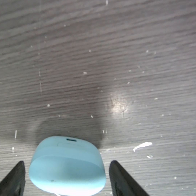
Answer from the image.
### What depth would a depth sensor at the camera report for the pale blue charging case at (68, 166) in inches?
3.3

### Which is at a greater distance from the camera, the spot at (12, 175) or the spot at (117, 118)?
spot at (117, 118)

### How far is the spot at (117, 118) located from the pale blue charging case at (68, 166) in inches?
2.0

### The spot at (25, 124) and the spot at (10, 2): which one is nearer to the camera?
spot at (10, 2)

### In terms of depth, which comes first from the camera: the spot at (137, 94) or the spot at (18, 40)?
spot at (18, 40)

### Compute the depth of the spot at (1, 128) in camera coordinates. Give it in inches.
3.6

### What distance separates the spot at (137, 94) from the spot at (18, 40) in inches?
3.6

